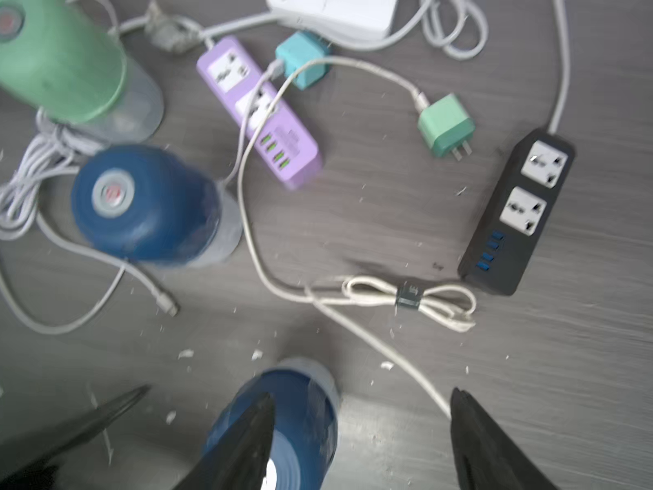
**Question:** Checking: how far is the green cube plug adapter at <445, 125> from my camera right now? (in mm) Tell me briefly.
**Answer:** About 280 millimeters from the camera.

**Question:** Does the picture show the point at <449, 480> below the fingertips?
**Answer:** Yes.

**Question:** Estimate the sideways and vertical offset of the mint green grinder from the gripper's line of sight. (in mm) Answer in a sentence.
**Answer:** Move the gripper 241 millimeters to the left and 113 millimeters up.

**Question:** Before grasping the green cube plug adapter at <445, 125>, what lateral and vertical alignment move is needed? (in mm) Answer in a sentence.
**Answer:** Move 77 millimeters to the right and 67 millimeters up.

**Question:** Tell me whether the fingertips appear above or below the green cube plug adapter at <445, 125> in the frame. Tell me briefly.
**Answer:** The fingertips appear below the green cube plug adapter at <445, 125> in the frame.

